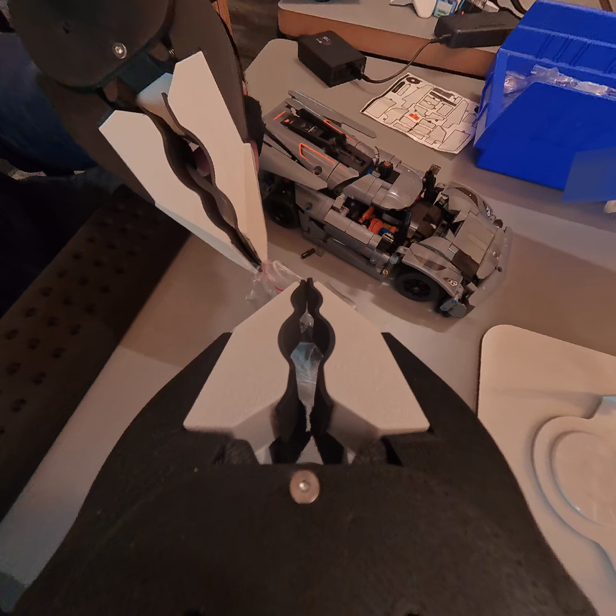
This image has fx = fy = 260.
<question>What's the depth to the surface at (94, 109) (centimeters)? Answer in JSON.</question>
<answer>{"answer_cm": 12.5}</answer>
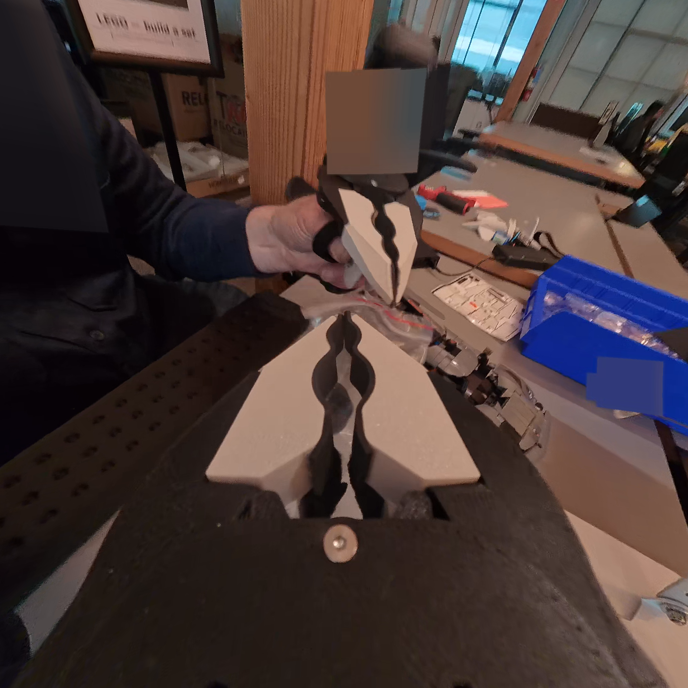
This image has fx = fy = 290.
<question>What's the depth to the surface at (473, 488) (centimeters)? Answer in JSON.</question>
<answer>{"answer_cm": 6.2}</answer>
